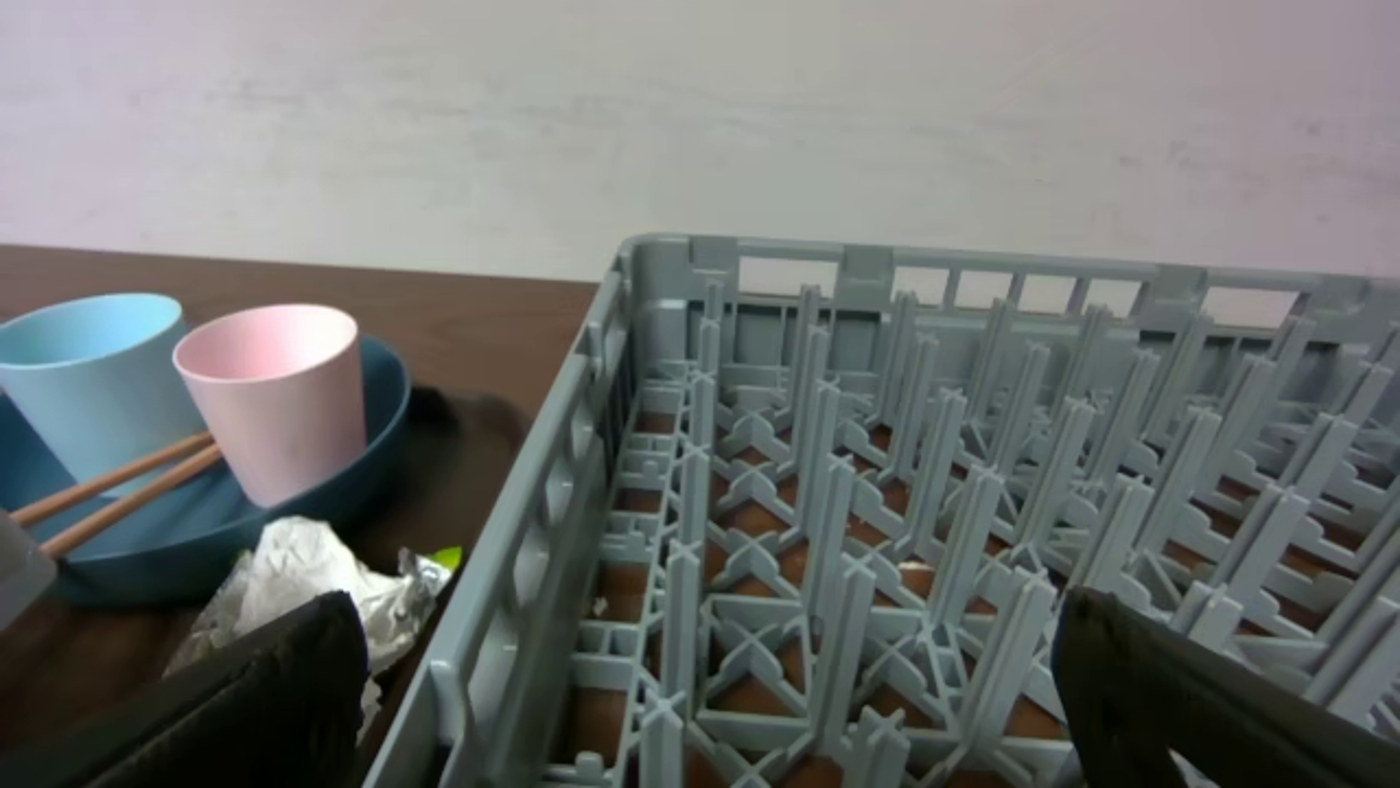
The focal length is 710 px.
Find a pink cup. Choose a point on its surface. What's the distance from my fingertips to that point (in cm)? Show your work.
Where the fingertips would meet: at (692, 651), depth ≈ 9.5 cm
Pink cup: at (294, 403), depth ≈ 30.4 cm
Ahead = object depth - fingertip depth = 30.4 - 9.5 = 20.9 cm
Right of the fingertips ≈ -17.2 cm
Down from the fingertips ≈ -2.9 cm
Total distance = √(ahead² + right² + down²) = √(20.9² + (-17.2)² + (-2.9)²) = 27.2 cm
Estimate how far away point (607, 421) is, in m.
0.347
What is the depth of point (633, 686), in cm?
26.3
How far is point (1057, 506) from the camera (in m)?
0.329
